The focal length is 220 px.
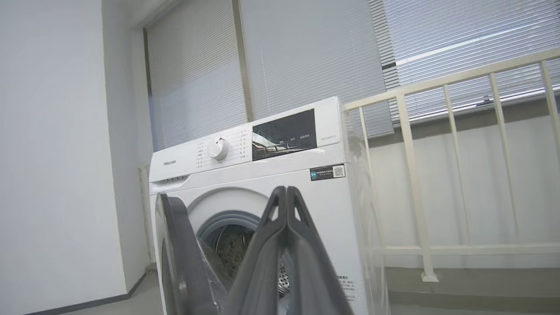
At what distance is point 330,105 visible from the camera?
416 millimetres

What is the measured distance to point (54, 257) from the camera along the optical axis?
1.166m

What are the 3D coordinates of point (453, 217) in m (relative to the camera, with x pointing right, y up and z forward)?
(0.782, -0.277, 0.940)

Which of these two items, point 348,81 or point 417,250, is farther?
point 348,81

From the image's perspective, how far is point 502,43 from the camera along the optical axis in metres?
0.877

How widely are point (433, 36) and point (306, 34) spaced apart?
2.218 ft

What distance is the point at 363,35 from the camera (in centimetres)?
117.3

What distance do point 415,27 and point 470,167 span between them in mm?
742

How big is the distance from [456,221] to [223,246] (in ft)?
3.335

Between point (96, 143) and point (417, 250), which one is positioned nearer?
point (417, 250)

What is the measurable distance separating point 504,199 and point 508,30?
73.3 centimetres

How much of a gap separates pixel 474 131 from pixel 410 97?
315 millimetres

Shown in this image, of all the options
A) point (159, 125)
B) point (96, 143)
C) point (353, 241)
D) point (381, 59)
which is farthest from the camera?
point (159, 125)

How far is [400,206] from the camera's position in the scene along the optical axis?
1.037 m

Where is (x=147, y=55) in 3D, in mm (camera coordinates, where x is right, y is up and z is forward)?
(-1204, 917, 1904)

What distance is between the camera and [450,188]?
0.956 meters

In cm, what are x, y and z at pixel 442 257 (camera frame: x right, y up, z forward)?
(72.8, -45.0, 92.8)

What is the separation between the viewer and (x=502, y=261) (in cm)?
83.3

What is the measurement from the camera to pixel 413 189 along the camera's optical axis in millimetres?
958

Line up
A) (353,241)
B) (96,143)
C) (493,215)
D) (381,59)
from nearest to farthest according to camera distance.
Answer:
(353,241) < (493,215) < (381,59) < (96,143)

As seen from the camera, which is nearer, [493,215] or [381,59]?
[493,215]

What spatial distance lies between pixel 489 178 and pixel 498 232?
227 millimetres

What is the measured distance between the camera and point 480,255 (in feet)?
2.861
